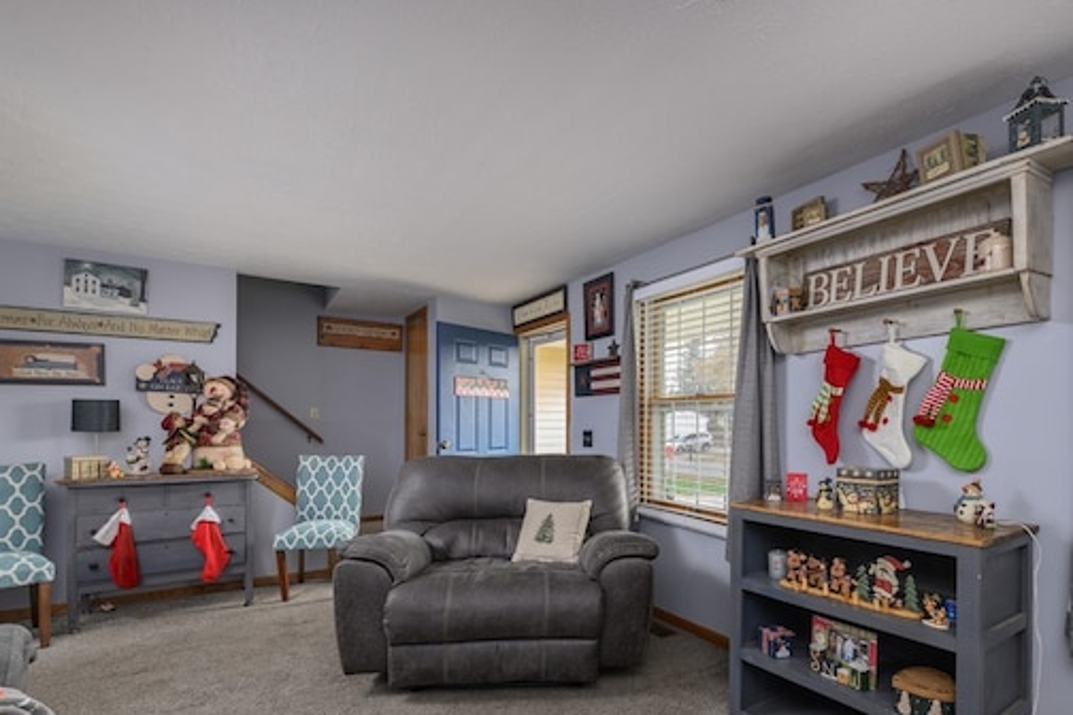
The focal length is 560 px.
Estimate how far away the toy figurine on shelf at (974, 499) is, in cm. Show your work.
Opposite edges: (976, 478), (976, 526)
Real size ≈ 15.4 cm
Apparent size = 526 - 478 = 48 px
Depth = focal length * real size / apparent size = 560 * 15.4 / 48 = 179.7 cm
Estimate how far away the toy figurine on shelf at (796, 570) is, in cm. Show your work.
Opposite edges: (795, 550), (795, 590)
Real size ≈ 15.5 cm
Apparent size = 590 - 550 = 40 px
Depth = focal length * real size / apparent size = 560 * 15.5 / 40 = 217.0 cm
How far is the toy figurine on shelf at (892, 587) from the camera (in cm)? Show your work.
Opposite edges: (854, 594), (919, 594)
Real size ≈ 21.9 cm
Apparent size = 919 - 854 = 65 px
Depth = focal length * real size / apparent size = 560 * 21.9 / 65 = 188.7 cm
